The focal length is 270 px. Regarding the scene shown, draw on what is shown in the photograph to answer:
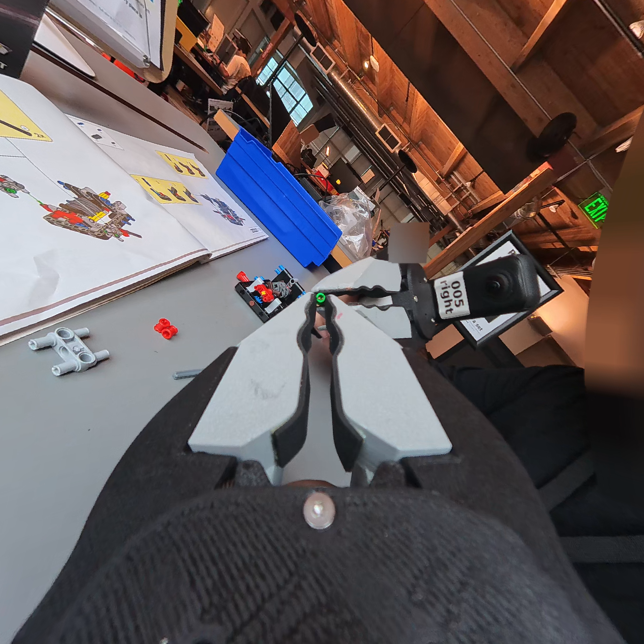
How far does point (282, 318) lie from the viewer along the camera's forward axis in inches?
4.37

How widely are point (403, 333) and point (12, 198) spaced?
27.0cm

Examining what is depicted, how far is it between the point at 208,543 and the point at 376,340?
0.073 meters

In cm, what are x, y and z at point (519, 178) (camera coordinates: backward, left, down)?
(-374.2, -272.9, -198.1)

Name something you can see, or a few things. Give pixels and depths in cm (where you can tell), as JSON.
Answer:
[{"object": "blue bin", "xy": [278, 205], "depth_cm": 55.5}, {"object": "grey table", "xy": [87, 435], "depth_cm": 12.2}, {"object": "grey axle", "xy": [186, 373]}, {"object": "open instruction booklet", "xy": [104, 209], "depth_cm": 21.7}, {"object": "grey connector", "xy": [68, 345], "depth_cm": 13.3}]

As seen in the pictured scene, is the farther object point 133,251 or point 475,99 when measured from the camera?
point 475,99

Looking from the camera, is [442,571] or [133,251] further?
[133,251]

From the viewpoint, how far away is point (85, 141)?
242mm

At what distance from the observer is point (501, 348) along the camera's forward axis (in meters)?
1.298

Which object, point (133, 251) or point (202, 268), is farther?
point (202, 268)

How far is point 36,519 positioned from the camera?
0.096m

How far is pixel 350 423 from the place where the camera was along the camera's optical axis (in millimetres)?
70

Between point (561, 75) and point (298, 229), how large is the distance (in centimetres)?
456.1

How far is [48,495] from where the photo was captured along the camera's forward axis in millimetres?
102

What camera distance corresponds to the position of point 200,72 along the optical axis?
1.680m

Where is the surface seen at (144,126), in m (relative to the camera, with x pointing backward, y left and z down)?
(-0.423, 0.278, -0.306)

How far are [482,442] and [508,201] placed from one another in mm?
4572

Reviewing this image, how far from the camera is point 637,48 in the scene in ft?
6.490
